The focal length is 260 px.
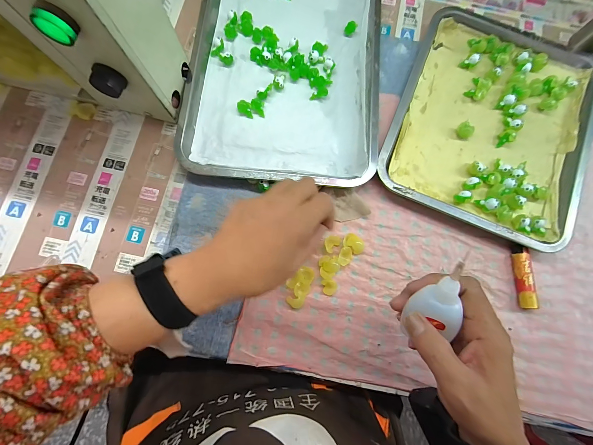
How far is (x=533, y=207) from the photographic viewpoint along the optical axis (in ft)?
1.144

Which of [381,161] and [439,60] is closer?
[381,161]

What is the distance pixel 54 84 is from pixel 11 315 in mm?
346

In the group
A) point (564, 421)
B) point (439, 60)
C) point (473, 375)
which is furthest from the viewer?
point (439, 60)

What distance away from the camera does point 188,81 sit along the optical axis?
349mm

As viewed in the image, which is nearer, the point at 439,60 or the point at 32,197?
the point at 32,197

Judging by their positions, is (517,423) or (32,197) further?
(32,197)

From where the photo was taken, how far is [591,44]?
1.252ft

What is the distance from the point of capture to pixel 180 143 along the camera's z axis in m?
0.330

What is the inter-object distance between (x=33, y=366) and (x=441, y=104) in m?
0.500

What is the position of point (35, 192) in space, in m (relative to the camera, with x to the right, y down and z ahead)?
(-0.343, -0.040, 0.337)

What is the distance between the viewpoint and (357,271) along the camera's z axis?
333 mm

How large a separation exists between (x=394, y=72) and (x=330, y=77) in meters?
0.098

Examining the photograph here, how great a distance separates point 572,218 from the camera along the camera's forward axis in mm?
327

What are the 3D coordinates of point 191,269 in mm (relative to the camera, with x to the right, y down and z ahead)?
(-86, 38, 209)

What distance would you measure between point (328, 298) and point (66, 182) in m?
0.374

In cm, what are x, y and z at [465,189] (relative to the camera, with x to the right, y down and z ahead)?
(22.6, -4.4, 34.2)

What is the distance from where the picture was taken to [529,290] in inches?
12.58

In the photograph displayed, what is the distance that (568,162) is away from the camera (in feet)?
1.149

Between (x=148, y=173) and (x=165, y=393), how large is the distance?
0.994ft

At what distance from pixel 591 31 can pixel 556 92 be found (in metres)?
0.111

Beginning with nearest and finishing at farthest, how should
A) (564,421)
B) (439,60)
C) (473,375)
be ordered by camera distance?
1. (473,375)
2. (564,421)
3. (439,60)

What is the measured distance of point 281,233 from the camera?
22.6 centimetres
